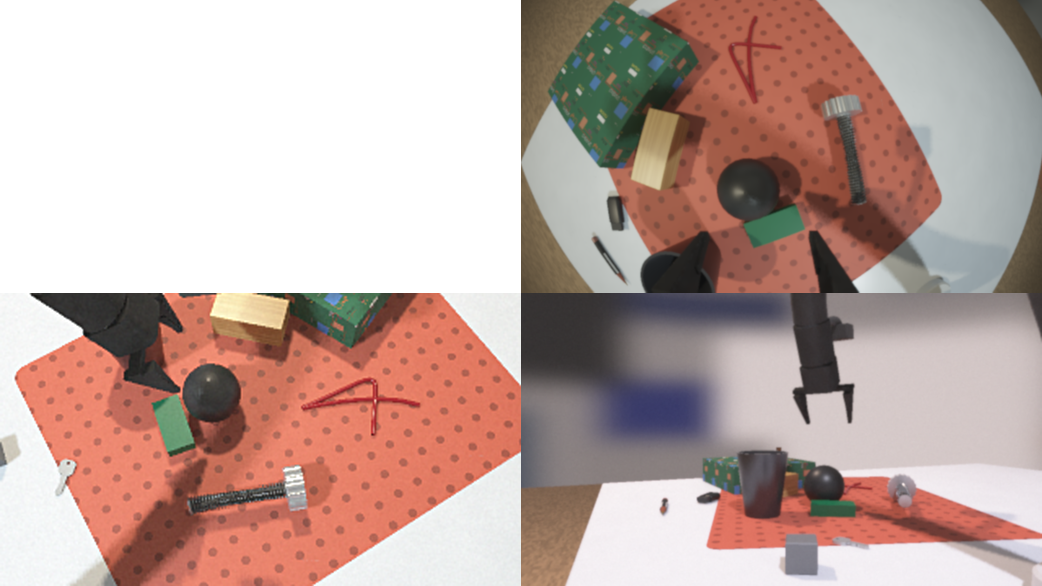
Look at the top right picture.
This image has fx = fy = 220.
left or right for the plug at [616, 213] I'd say left.
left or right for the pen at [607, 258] I'd say left.
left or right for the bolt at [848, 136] I'd say right.
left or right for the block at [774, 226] I'd say right.
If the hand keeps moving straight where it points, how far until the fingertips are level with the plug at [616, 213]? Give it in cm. Approx. 9.1 centimetres.
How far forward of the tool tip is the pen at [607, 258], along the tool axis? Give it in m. The pen at [607, 258]: 0.057 metres.
